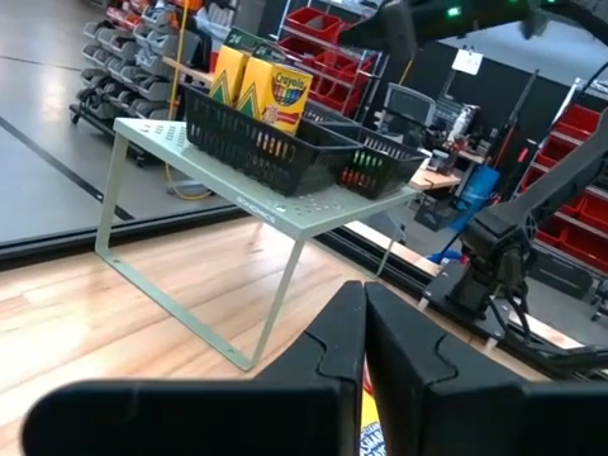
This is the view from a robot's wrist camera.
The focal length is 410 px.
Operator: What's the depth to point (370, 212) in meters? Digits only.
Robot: 0.43
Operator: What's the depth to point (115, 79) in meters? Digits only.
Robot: 2.85
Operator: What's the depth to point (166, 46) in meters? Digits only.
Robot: 2.51
